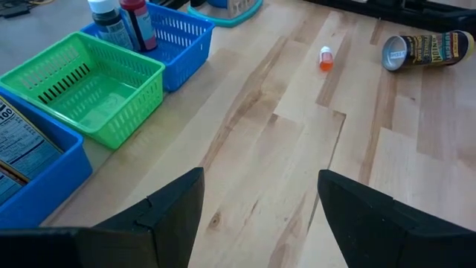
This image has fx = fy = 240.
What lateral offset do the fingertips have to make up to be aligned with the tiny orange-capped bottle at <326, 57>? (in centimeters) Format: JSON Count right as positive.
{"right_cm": 11.8}
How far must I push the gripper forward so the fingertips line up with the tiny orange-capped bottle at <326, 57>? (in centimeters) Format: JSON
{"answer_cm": 28.4}
